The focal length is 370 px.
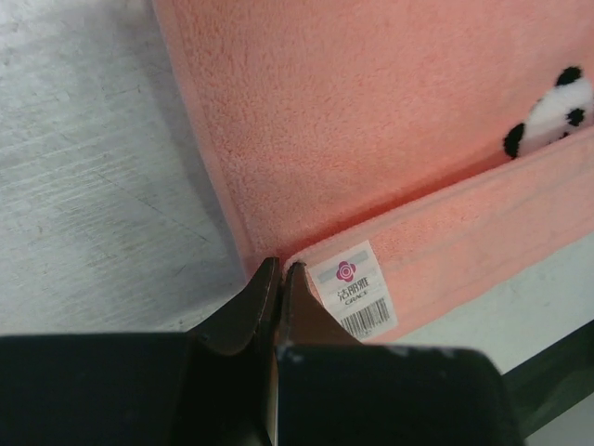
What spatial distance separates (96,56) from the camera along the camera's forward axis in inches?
4.17

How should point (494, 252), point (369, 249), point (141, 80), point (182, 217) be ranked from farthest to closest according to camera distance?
1. point (494, 252)
2. point (369, 249)
3. point (182, 217)
4. point (141, 80)

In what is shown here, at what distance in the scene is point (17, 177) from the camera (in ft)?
0.36

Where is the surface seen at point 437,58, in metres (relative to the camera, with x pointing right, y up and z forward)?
(0.058, 0.069, 0.147)

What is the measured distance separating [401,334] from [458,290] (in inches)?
1.64

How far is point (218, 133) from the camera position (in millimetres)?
127

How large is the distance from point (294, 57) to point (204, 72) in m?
0.03

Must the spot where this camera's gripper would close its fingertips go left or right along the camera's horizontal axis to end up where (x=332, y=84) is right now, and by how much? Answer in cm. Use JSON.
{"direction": "right", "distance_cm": 1.9}

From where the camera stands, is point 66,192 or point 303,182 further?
point 303,182

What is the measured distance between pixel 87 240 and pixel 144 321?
42 millimetres

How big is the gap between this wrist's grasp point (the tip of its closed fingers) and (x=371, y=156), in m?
0.06

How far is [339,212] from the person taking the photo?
0.16 m

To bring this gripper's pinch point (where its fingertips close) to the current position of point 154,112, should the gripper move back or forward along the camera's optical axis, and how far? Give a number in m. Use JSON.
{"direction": "back", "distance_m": 0.031}

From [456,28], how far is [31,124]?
155 millimetres

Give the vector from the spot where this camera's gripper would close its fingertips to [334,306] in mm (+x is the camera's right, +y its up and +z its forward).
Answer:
(23, -19, 17)

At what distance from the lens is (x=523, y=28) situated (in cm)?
15.7

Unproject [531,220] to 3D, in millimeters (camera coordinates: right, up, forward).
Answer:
(136, 4, 208)

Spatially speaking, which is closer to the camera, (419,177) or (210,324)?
(210,324)

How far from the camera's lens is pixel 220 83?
12.1cm

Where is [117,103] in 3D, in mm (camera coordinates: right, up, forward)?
(-55, 39, 113)

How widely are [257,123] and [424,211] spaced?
0.09m

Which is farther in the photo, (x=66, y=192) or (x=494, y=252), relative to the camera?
(x=494, y=252)

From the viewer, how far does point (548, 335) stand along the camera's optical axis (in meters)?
0.30

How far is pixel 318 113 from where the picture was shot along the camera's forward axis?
138mm

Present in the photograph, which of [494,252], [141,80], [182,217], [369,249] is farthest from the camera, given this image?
[494,252]

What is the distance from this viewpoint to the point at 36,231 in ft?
0.39

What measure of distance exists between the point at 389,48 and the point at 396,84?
14 millimetres
